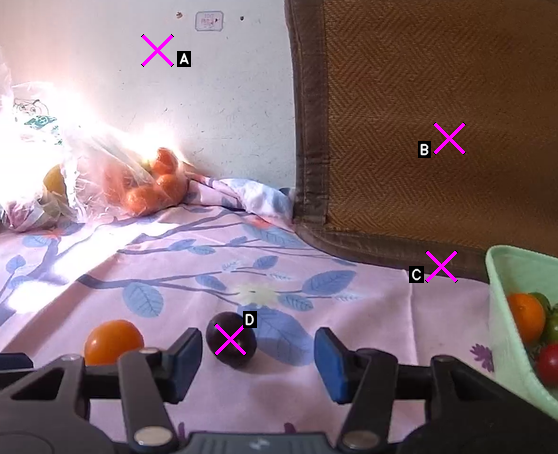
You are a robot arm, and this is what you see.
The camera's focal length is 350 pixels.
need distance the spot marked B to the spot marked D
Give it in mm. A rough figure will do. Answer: approx. 289 mm
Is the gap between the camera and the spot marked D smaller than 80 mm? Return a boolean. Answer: false
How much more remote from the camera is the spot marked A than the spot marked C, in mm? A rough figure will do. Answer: approx. 76 mm
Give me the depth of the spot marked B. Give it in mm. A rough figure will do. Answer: approx. 321 mm
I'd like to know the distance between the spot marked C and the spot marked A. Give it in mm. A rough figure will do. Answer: approx. 387 mm
